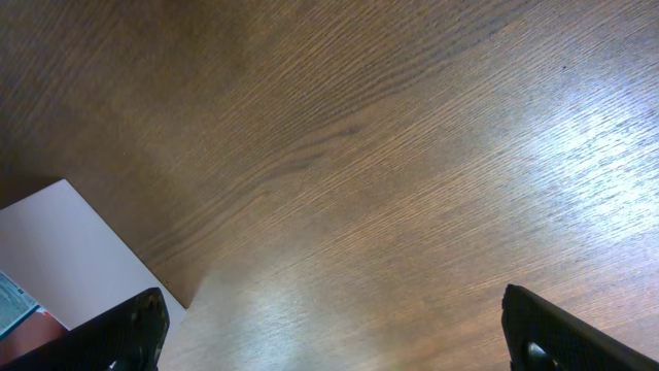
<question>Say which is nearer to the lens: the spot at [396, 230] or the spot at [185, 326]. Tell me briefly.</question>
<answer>It's the spot at [396, 230].</answer>
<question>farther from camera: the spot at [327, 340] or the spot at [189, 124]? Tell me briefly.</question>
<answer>That's the spot at [327, 340].</answer>
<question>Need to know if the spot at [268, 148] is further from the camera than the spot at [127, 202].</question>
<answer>no</answer>
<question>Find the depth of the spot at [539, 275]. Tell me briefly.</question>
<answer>11.5 inches or so.</answer>
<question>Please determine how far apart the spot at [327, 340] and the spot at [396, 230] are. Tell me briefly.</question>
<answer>Close to 6.6 inches.</answer>
